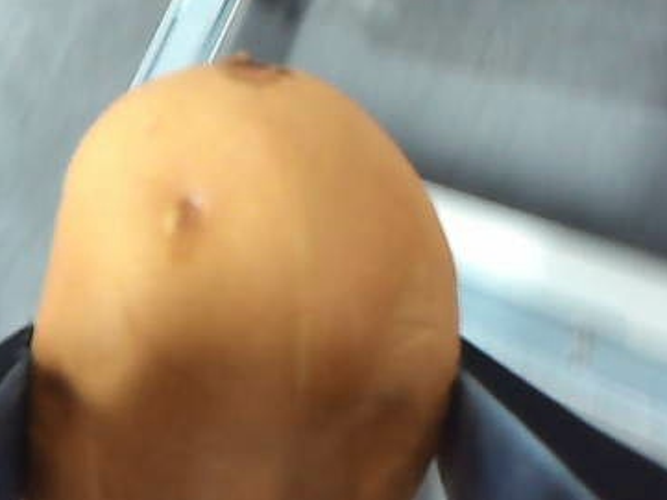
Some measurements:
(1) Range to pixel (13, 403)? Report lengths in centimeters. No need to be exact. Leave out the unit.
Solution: 11
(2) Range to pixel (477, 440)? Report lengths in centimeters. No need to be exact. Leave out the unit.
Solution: 11
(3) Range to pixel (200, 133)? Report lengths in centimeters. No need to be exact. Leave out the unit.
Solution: 10
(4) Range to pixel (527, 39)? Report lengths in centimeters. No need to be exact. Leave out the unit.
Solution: 33
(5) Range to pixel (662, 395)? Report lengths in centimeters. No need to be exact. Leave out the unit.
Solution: 29
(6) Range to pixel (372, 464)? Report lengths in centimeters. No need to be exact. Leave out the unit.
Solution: 10
